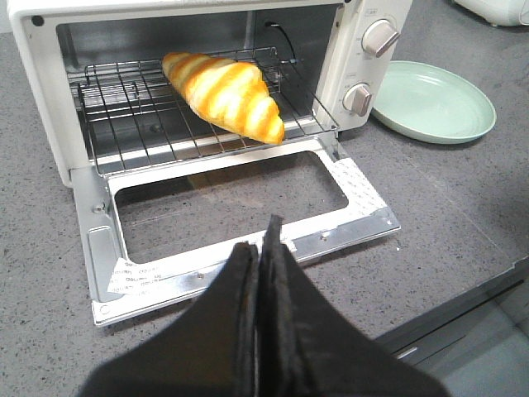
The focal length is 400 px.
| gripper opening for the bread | 6.5 centimeters |
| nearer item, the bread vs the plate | the bread |
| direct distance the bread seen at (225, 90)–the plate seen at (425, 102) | 37.1 centimeters |
